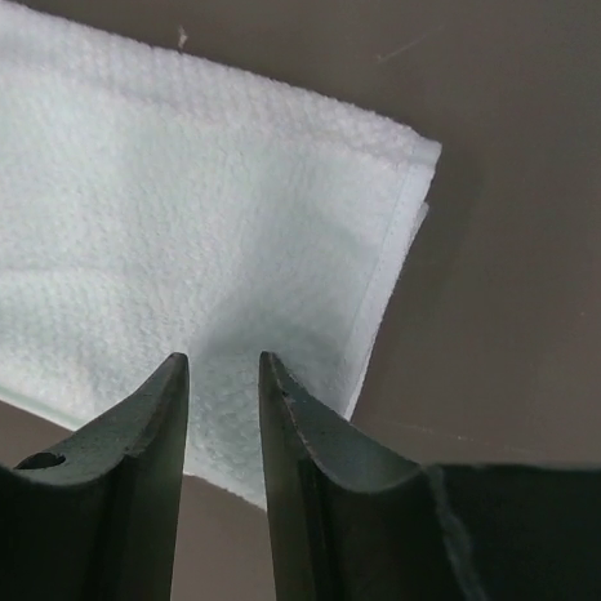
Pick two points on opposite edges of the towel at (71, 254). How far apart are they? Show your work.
Real size: about 13.5 cm
Opposite edges: (22, 407), (140, 44)
Size in pixels = sqrt((140 - 22)^2 + (407 - 44)^2) = 382 px
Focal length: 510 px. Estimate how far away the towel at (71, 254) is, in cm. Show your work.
Distance from the camera = focal length * real size / size in pixels = 510 * 13.5 / 382 = 18.0 cm
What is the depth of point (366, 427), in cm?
17.1
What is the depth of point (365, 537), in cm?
4.8
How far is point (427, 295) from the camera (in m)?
0.164
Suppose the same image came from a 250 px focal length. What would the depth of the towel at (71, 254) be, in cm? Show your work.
Distance from the camera = focal length * real size / size in pixels = 250 * 13.5 / 382 = 8.8 cm
